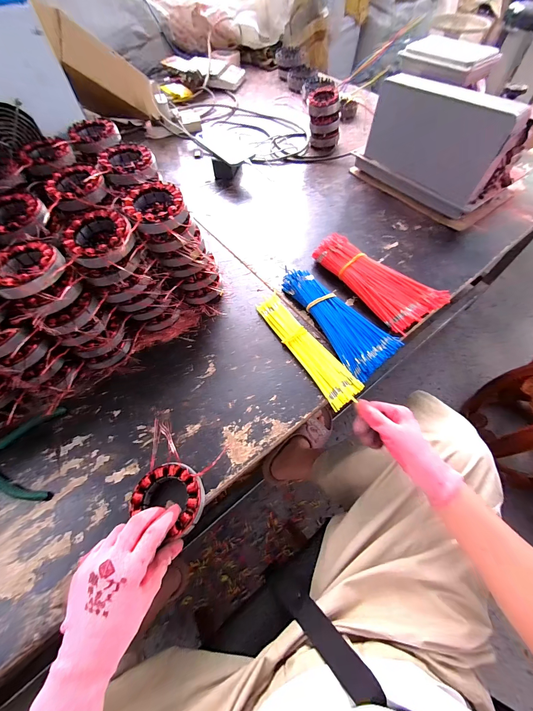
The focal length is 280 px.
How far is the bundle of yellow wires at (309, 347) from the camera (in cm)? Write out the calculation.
Edge pixels: (270, 296), (352, 401)
Physical size ≈ 23.2 cm
Size in pixels = √((352 − 270)² + (401 − 296)²) = 133 px
Distance from the camera = focal length × physical size ÷ size in pixels = 280 × 23.2 ÷ 133 = 48.8 cm
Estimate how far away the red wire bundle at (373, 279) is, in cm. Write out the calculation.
Edge pixels: (313, 252), (430, 314)
Physical size ≈ 25.7 cm
Size in pixels = √((430 − 313)² + (314 − 252)²) = 132 px
Distance from the camera = focal length × physical size ÷ size in pixels = 280 × 25.7 ÷ 132 = 54.5 cm
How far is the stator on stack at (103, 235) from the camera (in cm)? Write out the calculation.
Edge pixels: (61, 239), (135, 239)
Physical size ≈ 10.2 cm
Size in pixels = 135 − 61 = 74 px
Distance from the camera = focal length × physical size ÷ size in pixels = 280 × 10.2 ÷ 74 = 38.6 cm
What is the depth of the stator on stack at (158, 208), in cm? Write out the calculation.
Edge pixels: (120, 209), (187, 209)
Physical size ≈ 9.7 cm
Size in pixels = 187 − 120 = 67 px
Distance from the camera = focal length × physical size ÷ size in pixels = 280 × 9.7 ÷ 67 = 40.5 cm
